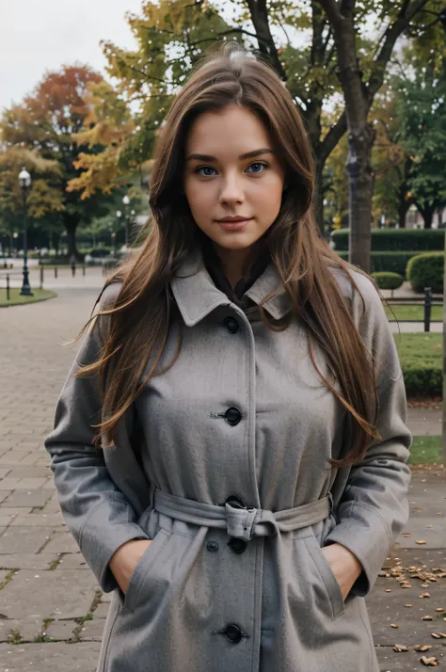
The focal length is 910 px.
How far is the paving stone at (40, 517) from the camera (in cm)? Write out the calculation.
Edges: (9, 523), (64, 523)
Physical span ~ 36.1 cm
Apparent span = 64 - 9 = 55 px
Distance from the camera = focal length * physical span / apparent span = 910 * 36.1 / 55 = 597.3 cm
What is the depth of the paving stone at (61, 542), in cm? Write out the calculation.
Edges: (43, 550), (78, 548)
Physical span ~ 20.7 cm
Apparent span = sqrt((78 - 43)**2 + (550 - 548)**2) = 35 px
Distance from the camera = focal length * physical span / apparent span = 910 * 20.7 / 35 = 538.2 cm
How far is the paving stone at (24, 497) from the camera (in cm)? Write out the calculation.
Edges: (3, 503), (50, 492)
Physical span ~ 34.7 cm
Apparent span = sqrt((50 - 3)**2 + (503 - 492)**2) = 48 px
Distance from the camera = focal length * physical span / apparent span = 910 * 34.7 / 48 = 657.9 cm
